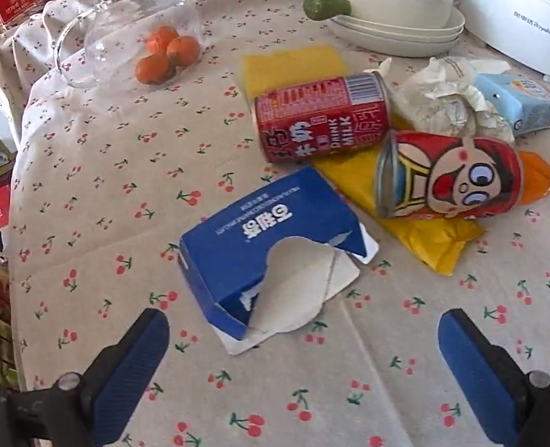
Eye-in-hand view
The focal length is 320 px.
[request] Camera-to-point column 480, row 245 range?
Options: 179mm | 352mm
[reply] 179mm
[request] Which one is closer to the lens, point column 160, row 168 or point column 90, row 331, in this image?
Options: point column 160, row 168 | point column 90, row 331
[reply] point column 90, row 331
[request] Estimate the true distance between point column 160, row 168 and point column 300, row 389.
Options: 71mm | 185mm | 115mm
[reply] 185mm
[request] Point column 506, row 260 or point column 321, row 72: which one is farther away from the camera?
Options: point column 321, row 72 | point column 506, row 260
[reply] point column 321, row 72
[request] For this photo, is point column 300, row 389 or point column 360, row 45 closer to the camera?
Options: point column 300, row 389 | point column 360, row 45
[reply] point column 300, row 389
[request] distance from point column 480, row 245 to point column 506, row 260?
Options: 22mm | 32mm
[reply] 22mm
